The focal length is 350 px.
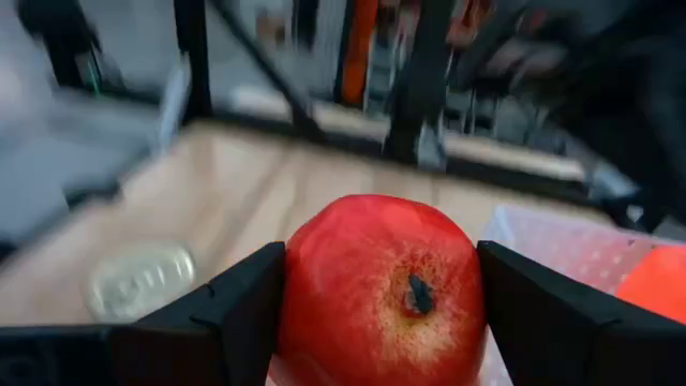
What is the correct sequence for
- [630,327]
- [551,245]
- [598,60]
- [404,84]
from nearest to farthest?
[630,327] < [598,60] < [551,245] < [404,84]

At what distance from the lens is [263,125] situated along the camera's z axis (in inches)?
24.21

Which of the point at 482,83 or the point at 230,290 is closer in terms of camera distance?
the point at 230,290

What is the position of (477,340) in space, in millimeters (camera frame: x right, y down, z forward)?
(33, 36, 86)

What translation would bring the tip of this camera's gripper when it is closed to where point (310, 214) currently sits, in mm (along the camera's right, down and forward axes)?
(-56, 9, 355)

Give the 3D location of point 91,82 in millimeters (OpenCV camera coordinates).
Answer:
(-473, -210, 641)

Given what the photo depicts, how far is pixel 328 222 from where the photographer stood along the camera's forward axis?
0.094 m

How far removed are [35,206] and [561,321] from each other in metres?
0.524

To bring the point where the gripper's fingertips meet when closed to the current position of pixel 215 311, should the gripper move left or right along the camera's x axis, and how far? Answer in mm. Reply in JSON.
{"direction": "left", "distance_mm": 34}

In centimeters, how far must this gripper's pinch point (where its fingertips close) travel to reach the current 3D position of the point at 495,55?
12.1

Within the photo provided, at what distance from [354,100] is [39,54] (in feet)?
7.232

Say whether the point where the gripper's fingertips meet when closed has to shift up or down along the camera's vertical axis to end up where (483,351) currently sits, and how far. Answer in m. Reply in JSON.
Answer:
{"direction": "down", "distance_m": 0.022}

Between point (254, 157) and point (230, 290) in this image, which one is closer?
point (230, 290)

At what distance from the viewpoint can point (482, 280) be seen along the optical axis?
94 mm

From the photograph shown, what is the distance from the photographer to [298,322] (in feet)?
0.279

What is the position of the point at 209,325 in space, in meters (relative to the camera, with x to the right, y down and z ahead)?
(-0.023, 0.022, 0.059)

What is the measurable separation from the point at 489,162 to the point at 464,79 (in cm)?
50.3

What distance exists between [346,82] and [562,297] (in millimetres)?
2668

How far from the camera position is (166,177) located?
18.92 inches

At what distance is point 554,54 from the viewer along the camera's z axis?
0.170 meters

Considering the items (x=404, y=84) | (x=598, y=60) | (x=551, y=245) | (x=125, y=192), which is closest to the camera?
(x=598, y=60)

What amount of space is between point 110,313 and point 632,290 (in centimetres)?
41.6

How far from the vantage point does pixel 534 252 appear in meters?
0.334

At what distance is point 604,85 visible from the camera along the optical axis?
0.163 m

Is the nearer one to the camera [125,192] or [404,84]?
[125,192]

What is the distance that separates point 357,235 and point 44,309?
35.1 centimetres

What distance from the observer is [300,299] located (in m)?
0.086
